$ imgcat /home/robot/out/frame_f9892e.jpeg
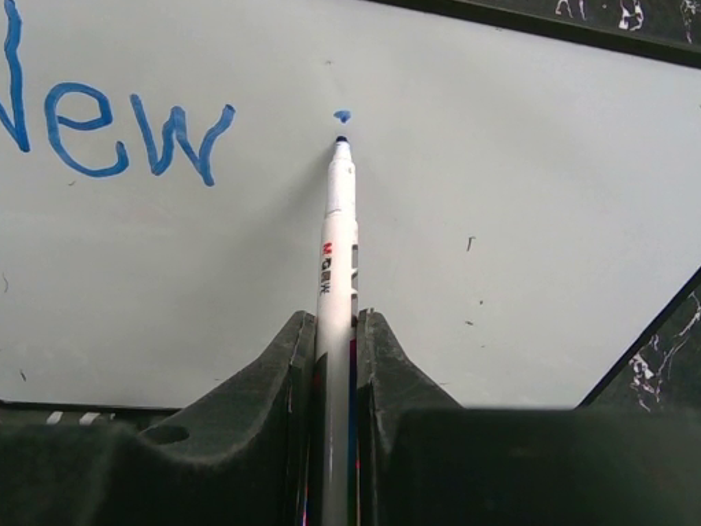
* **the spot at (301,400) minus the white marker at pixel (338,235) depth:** -0.048 m.
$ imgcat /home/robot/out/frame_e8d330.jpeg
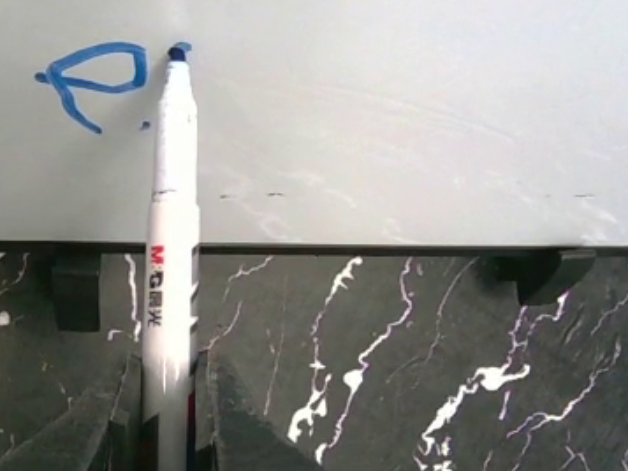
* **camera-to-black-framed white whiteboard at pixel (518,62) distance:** 0.171 m.
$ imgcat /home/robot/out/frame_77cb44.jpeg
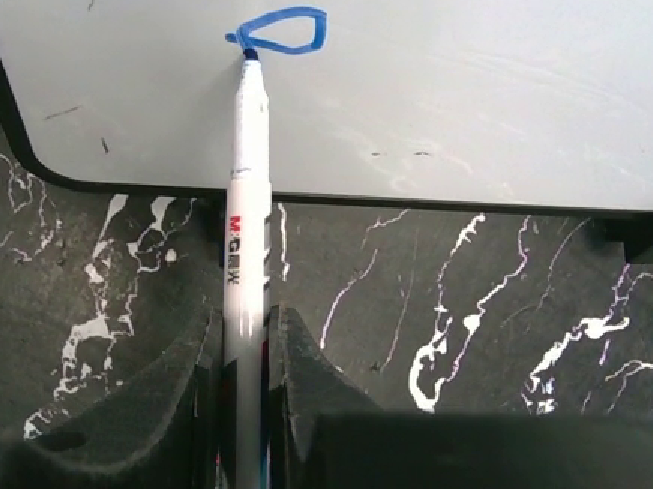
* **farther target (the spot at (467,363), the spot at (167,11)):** The spot at (467,363).
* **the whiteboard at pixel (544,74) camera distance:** 0.166 m.
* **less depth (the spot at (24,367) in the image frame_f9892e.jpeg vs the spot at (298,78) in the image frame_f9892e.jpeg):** The spot at (298,78) in the image frame_f9892e.jpeg.
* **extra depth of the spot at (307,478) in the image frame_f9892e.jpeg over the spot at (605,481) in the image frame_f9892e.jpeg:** 0.083 m.
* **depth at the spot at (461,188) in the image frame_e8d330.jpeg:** 0.215 m.
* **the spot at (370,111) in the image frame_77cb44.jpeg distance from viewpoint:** 0.175 m.
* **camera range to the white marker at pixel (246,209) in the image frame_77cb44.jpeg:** 0.144 m.
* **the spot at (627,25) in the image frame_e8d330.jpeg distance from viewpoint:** 0.166 m.
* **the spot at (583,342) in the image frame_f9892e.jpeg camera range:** 0.269 m.
